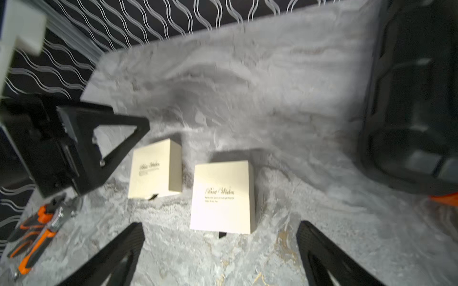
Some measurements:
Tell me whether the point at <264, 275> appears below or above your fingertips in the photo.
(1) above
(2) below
(2)
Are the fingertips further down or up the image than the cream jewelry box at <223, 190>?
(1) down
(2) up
(1)
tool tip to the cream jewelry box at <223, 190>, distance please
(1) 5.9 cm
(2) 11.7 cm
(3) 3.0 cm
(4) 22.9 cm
(2)
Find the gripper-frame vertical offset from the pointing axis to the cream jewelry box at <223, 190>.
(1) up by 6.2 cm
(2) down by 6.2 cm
(2)
